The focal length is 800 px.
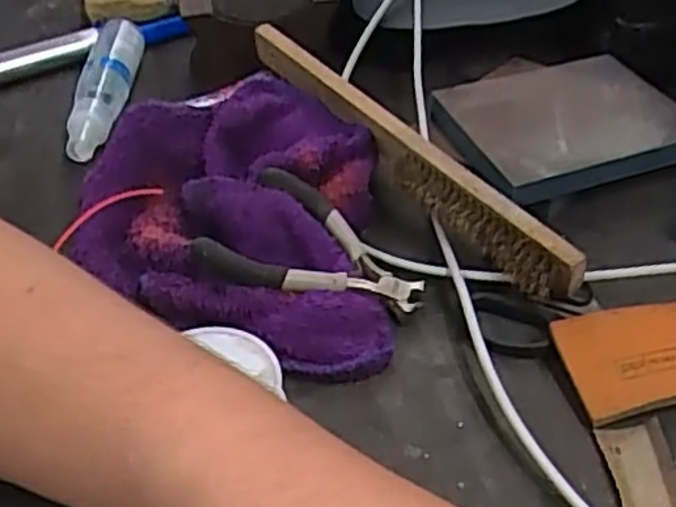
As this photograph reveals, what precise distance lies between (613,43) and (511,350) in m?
0.255

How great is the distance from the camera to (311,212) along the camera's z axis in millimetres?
372

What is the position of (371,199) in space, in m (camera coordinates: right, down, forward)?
(0.017, -0.026, 0.393)

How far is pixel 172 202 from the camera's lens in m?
0.399

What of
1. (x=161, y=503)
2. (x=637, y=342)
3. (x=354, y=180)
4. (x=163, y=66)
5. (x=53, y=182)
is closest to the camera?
(x=161, y=503)

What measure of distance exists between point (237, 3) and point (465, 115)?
6.14 inches

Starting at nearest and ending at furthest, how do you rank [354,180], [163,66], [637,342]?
1. [637,342]
2. [354,180]
3. [163,66]

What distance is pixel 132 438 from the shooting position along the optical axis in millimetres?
214

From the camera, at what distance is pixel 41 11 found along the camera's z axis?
618mm

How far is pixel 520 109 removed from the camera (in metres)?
0.441

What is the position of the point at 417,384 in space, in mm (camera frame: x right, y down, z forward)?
(33, 54, 329)

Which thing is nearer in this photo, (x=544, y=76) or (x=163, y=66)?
(x=544, y=76)

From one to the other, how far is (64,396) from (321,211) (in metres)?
0.173

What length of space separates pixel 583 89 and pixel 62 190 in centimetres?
30.1

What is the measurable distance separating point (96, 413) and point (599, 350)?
19.3cm

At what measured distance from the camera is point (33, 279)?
0.270m

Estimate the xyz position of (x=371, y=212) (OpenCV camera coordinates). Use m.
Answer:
(0.017, -0.020, 0.396)

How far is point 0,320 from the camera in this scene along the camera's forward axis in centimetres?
25.7

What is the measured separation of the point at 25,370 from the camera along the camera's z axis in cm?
24.0

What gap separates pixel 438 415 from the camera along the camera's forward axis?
1.032 ft

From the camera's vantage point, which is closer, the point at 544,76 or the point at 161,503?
the point at 161,503

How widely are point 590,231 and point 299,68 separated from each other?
6.94 inches

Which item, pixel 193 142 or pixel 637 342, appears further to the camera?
pixel 193 142
